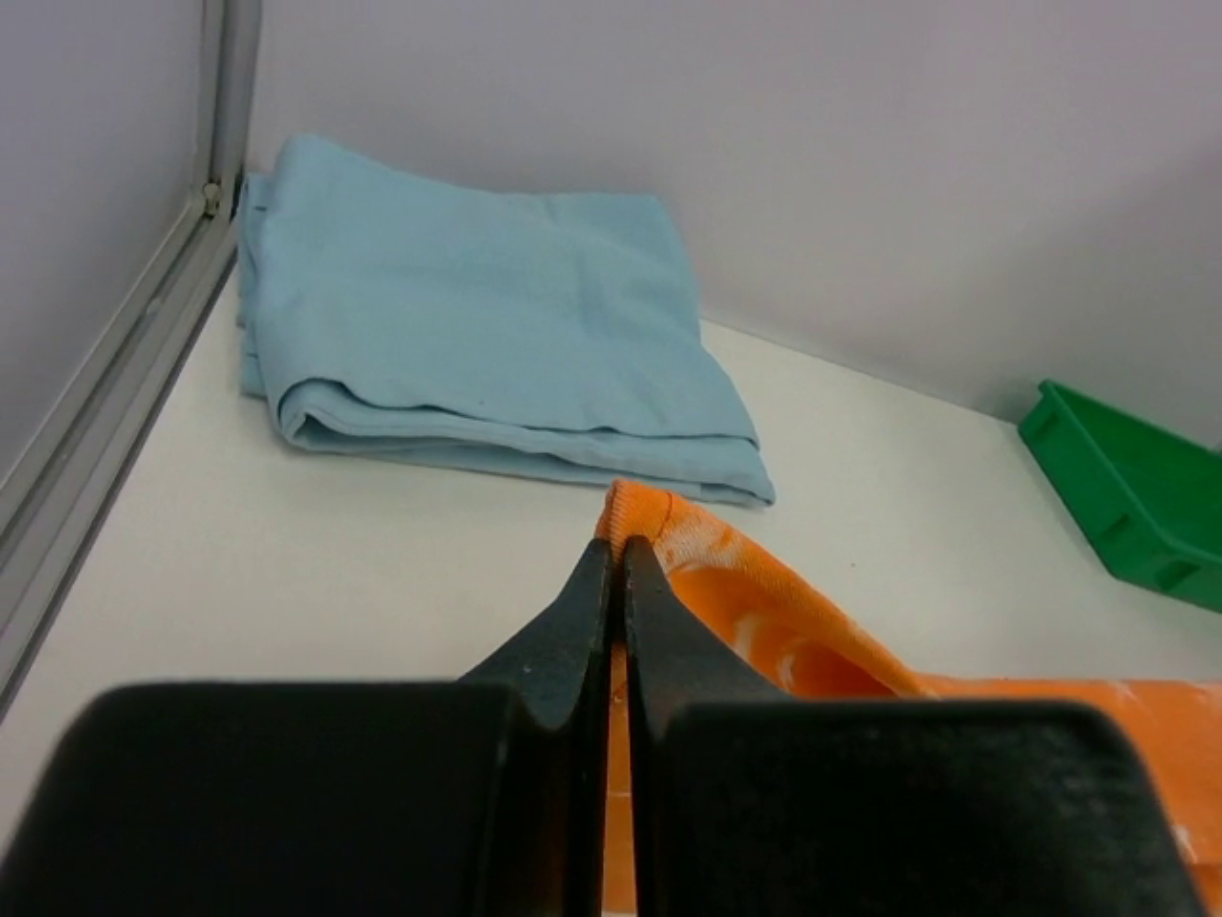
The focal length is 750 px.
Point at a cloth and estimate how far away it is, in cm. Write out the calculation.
Location: (434, 323)
Edge pixels: (241, 283), (699, 343)
Span in the image = √((699 - 241)² + (343 - 283)²) = 462 px
Real span ≈ 31.8 cm
Depth = focal length × real span / span in the image = 750 × 31.8 / 462 = 51.6 cm
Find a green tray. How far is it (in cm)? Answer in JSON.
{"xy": [1169, 495], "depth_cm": 88.9}
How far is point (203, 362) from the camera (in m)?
0.411
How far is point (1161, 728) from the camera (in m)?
0.497
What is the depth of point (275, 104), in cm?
56.5
